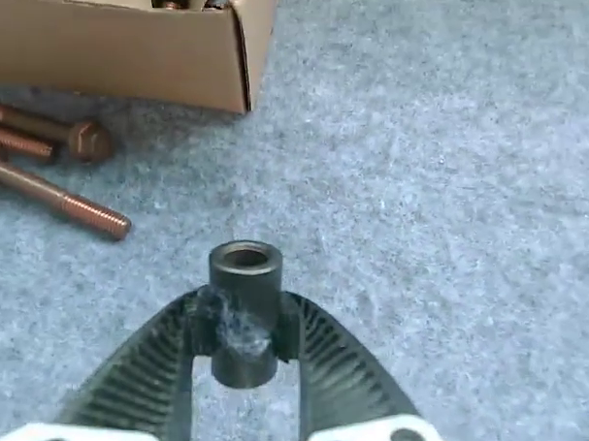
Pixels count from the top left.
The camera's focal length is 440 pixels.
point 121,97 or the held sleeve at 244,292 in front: held sleeve at 244,292
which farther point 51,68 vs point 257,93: point 257,93
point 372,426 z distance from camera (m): 0.08
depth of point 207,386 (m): 0.17
